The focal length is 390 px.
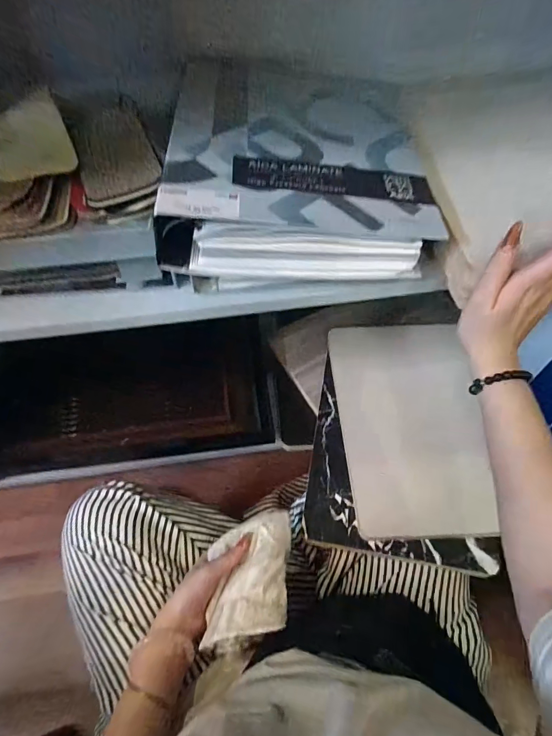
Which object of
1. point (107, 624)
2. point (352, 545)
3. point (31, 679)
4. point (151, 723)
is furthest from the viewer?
point (31, 679)

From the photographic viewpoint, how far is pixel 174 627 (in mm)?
390

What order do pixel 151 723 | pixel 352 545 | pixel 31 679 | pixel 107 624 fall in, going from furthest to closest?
pixel 31 679 → pixel 352 545 → pixel 107 624 → pixel 151 723

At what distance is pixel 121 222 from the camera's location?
0.419 meters

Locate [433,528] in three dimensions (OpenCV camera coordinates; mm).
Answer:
(206, 212, 489)

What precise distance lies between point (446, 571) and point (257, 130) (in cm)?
55.2

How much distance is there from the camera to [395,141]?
1.443 feet

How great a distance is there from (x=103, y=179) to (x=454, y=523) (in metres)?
0.576

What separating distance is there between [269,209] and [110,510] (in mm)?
406

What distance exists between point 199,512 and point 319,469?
0.180 m

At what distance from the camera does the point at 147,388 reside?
612mm

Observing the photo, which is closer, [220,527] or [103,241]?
[103,241]

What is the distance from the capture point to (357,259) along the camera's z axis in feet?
1.305

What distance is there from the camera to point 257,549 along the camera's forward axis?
1.457ft

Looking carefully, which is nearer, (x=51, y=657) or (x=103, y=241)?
(x=103, y=241)

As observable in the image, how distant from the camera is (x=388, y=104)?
0.490m

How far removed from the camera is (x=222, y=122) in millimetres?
429

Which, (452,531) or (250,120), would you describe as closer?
(250,120)

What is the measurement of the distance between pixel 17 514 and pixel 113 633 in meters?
0.423

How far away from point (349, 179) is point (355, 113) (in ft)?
0.429

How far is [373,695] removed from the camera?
248 mm

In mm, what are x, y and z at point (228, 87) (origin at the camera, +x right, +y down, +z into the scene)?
(-56, -324, 483)

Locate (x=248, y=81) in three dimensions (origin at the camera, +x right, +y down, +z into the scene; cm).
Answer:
(-3.4, -34.0, 49.7)
